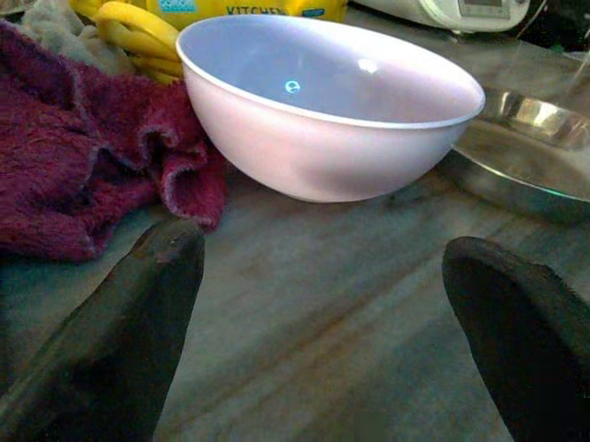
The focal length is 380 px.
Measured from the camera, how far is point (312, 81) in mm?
226

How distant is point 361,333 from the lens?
0.133m

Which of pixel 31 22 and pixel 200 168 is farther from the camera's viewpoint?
pixel 31 22

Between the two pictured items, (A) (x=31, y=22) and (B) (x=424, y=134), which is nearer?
(B) (x=424, y=134)

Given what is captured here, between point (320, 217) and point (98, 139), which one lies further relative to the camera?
point (320, 217)

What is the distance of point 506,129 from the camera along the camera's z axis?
280 mm

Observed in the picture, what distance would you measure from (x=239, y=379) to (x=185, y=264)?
0.170ft

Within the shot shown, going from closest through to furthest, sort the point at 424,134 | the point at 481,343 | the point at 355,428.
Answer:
the point at 481,343 < the point at 355,428 < the point at 424,134

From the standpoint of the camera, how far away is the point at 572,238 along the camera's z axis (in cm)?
19.6

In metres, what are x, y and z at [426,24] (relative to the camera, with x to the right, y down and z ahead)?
(0.178, -0.276, 0.522)

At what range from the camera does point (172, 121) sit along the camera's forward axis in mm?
159

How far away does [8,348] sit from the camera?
0.362ft

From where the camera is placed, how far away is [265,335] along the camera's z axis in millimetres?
127

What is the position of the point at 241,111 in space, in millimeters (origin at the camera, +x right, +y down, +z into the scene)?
(-22, -40, 137)

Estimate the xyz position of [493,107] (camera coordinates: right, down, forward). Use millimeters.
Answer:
(150, -87, 287)

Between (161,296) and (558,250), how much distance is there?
0.195m

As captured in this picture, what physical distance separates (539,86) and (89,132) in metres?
0.441

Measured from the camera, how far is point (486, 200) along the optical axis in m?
0.209

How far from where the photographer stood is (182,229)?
8.5cm

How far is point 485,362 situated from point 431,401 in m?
0.043

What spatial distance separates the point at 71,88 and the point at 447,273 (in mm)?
166

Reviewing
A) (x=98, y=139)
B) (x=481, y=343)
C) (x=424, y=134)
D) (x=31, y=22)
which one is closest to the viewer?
(x=481, y=343)
